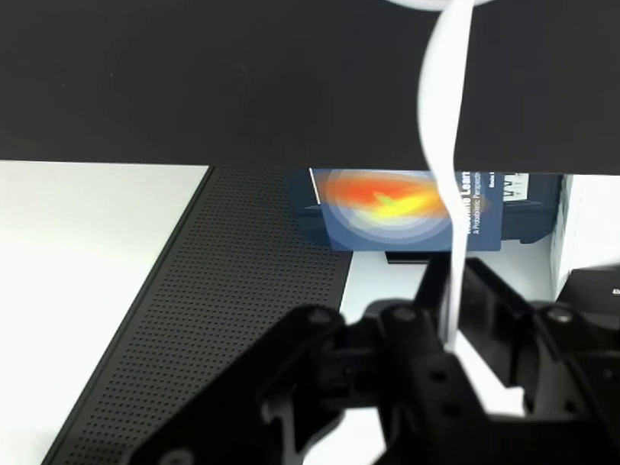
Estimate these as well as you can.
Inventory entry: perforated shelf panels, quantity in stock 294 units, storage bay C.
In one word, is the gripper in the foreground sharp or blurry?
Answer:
Blurry
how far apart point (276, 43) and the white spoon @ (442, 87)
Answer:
224 millimeters.
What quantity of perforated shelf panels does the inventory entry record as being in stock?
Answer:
294 units
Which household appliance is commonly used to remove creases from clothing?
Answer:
An iron
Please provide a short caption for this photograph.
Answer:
Robot gripper near a machine learning book
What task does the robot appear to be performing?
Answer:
Holding a white utensil
